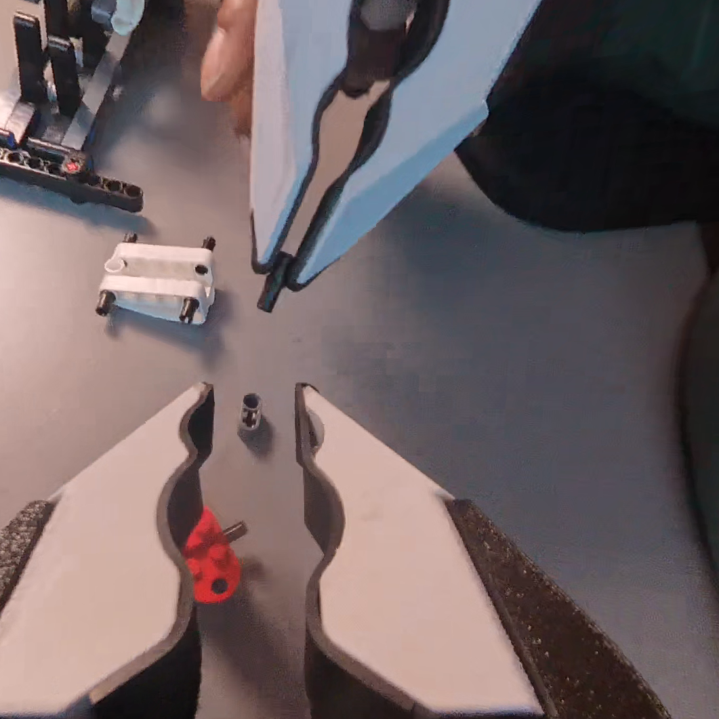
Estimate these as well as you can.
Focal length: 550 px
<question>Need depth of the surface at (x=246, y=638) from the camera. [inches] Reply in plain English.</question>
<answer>Measured from the camera, the surface at (x=246, y=638) is 5.9 inches away.</answer>
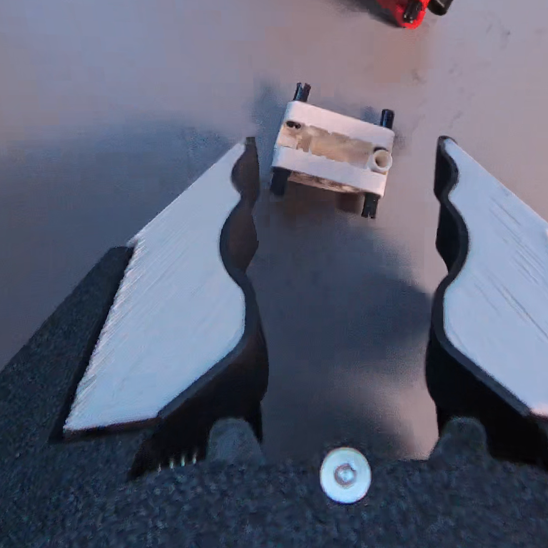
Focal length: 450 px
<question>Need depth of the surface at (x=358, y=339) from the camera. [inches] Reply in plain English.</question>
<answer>Measured from the camera, the surface at (x=358, y=339) is 6.0 inches away.</answer>
